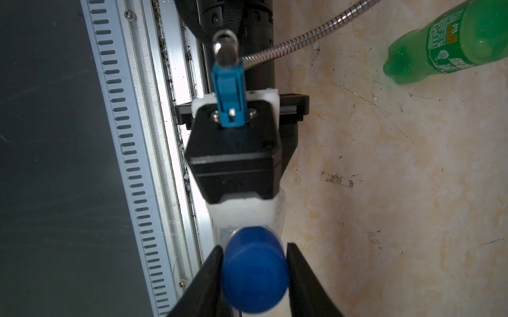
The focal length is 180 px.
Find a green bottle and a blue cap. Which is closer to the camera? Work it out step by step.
Green bottle: pixel (463, 41), depth ≈ 16.8 cm
Blue cap: pixel (254, 265), depth ≈ 7.4 cm
Depths: 7.4 < 16.8
Answer: blue cap
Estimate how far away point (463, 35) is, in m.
0.167
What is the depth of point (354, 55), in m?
0.258
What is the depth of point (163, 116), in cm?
24.2
